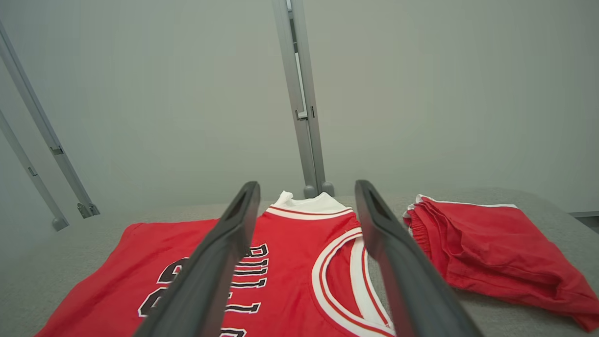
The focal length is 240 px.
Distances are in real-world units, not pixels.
As the crow flies, the spot at (49,192) to the spot at (474,94) is 1.446 meters.
As the crow flies, the spot at (111,224) to the garment at (279,287) is 0.459 meters.
As the crow flies, the spot at (527,47) to the spot at (531,95) is 0.122 meters.
As the crow flies, the spot at (450,105) to the spot at (71,331) is 0.858 meters.
